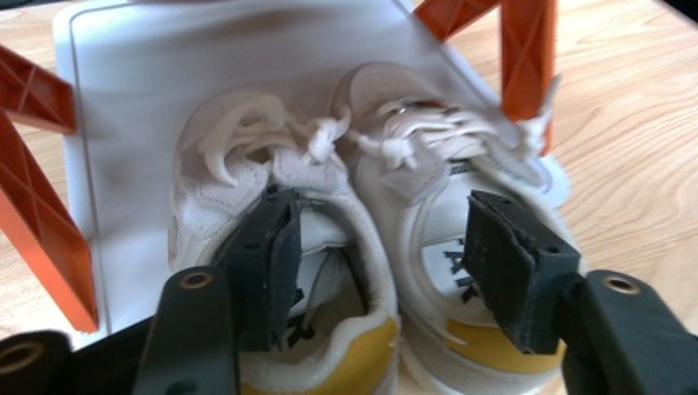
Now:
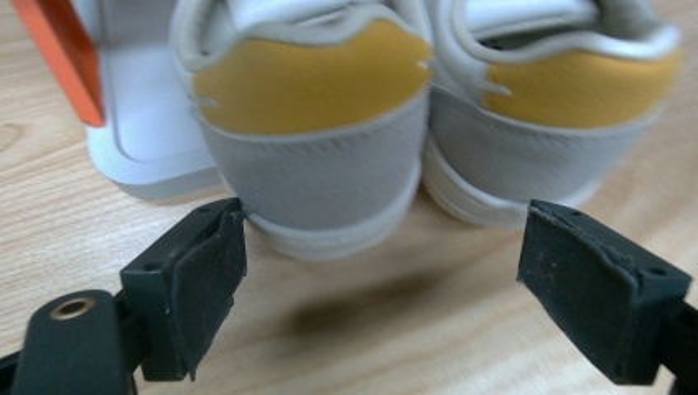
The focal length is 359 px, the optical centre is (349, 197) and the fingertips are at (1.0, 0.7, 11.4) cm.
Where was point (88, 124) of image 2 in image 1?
[80, 331]
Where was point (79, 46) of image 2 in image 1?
[72, 247]
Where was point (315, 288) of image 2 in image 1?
out of view
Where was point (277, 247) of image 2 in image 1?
out of view
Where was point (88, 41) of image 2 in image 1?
[80, 241]
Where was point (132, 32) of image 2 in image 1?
[122, 220]
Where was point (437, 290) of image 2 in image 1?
out of view
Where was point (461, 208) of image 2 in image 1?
[434, 392]
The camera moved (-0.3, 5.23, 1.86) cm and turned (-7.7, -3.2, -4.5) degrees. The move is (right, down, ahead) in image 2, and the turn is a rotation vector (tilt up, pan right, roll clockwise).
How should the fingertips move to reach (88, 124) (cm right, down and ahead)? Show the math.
Same point in image 1: (80, 331)
Lens distortion: small
Without the rotation = (80, 331) rotated by (7.7, 3.2, 4.5) degrees = (112, 256)
Disparity in y = 256 - 124 = 132 px
Pixels from centre = 256 - 197 = 59 px
Depth = (focal length * move down - pixels from centre * move ahead) / disparity = (359 * 5.23 - 59 * 1.86) / 132 = (1877.57 - 109.74) / 132 = 1767.83 / 132 = 13.4 cm
Right of the camera ≈ -9.9 cm
Down from the camera ≈ -2.8 cm
From the fingertips = (right, down, depth) - fingertips = (-9.9, -2.8, 13.4) - (1.0, 0.7, 11.4) = (-10.9, -3.5, 2.0) cm
Between the fingers? no
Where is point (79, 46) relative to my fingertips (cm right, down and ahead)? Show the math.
Same point in image 1: (72, 247)
Lens distortion: small
Without the rotation = (72, 247) rotated by (7.7, 3.2, 4.5) degrees = (103, 177)
Disparity in y = 177 - 46 = 131 px
Pixels from centre = 177 - 197 = -20 px
Depth = (focal length * move down - pixels from centre * move ahead) / disparity = (359 * 5.23 - (-20) * 1.86) / 131 = (1877.57 - (-37.2)) / 131 = 1914.77 / 131 = 14.6 cm
Right of the camera ≈ -11.1 cm
Down from the camera ≈ -6.3 cm
From the fingertips = (right, down, depth) - fingertips = (-11.1, -6.3, 14.6) - (1.0, 0.7, 11.4) = (-12.1, -7.0, 3.2) cm
Between the fingers? no
